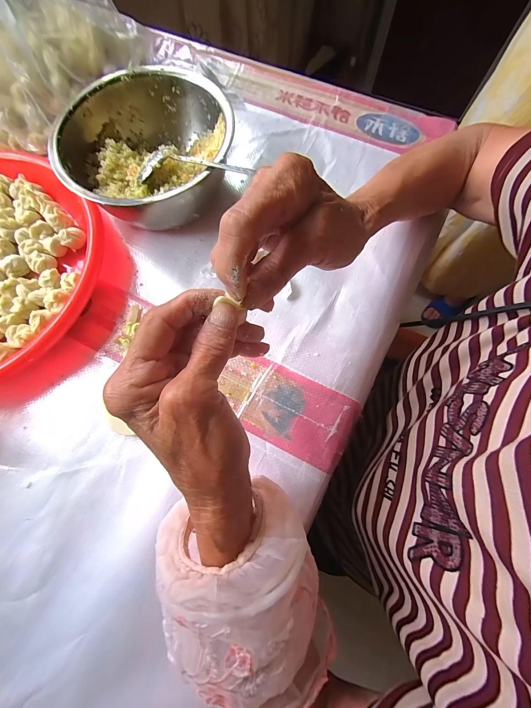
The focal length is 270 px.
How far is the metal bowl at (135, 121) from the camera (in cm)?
31.2
